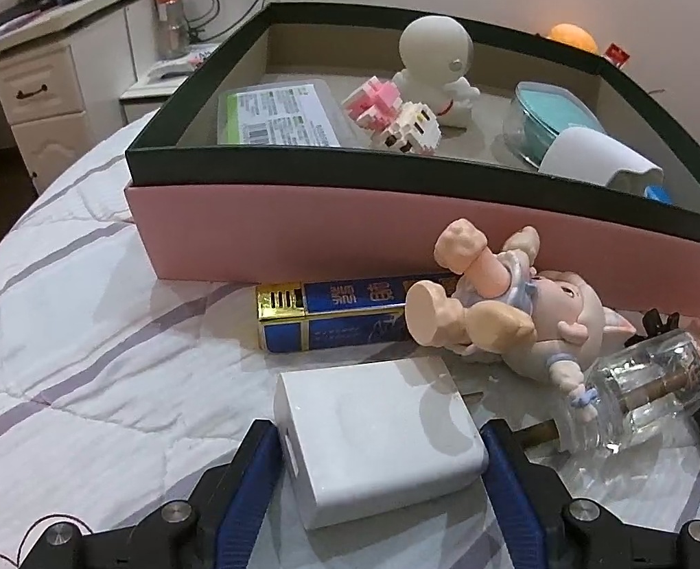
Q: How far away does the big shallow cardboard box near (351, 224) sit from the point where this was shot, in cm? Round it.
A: Looks like 14 cm.
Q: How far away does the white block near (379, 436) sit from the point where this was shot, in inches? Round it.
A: The depth is 4 in.
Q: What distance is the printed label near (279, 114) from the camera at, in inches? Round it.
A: Around 7 in.
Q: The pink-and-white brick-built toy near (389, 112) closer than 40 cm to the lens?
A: Yes
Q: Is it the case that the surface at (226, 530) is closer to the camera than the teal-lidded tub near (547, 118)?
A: Yes
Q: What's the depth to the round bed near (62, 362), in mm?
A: I'd estimate 129 mm.
